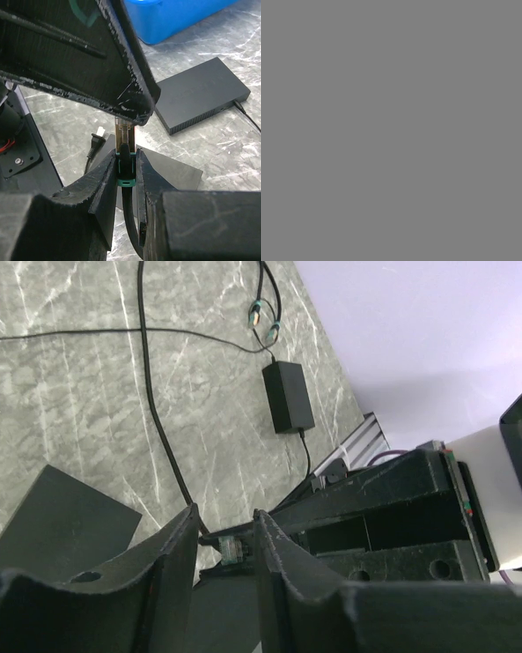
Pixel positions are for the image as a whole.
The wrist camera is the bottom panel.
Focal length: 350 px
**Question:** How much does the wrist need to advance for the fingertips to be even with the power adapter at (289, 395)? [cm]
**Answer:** Approximately 33.6 cm

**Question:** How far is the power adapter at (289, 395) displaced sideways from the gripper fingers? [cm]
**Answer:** Right by 7.6 cm

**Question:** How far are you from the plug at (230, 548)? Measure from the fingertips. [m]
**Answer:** Approximately 0.027 m

